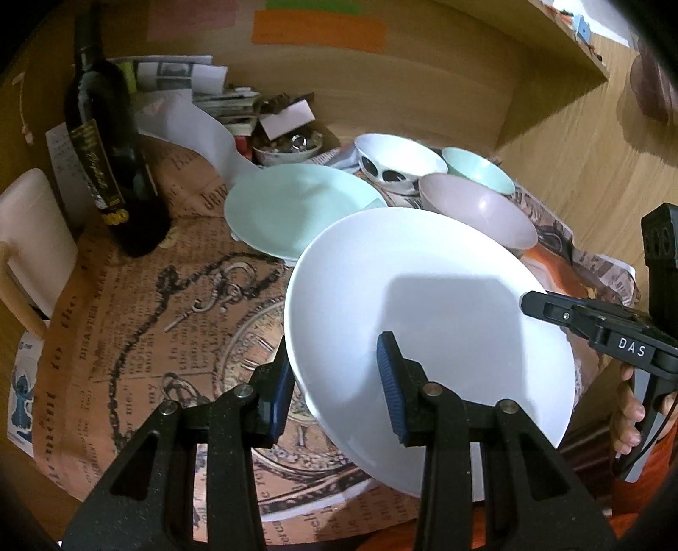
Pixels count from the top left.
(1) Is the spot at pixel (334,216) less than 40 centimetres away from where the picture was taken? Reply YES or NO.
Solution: YES
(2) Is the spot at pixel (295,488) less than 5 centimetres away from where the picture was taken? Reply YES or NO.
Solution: NO
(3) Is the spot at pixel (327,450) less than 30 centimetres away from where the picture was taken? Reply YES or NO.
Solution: YES
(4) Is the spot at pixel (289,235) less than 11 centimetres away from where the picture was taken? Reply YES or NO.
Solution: NO
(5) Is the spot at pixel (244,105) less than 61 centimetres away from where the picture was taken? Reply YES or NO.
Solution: YES
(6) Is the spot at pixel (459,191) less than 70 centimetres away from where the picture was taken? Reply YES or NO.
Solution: YES
